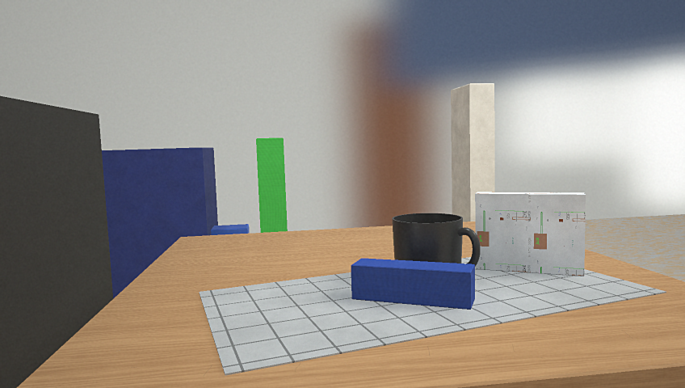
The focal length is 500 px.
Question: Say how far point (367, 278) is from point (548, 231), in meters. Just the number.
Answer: 0.264

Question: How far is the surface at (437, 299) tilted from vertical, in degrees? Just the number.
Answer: 0

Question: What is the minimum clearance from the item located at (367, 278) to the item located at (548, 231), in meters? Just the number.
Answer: 0.139

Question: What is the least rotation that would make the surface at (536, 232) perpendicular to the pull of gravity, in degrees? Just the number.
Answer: 90

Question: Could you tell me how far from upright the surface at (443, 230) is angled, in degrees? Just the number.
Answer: 1

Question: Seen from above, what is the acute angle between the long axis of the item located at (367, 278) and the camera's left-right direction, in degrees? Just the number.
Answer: 21

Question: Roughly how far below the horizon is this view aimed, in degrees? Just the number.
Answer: 6

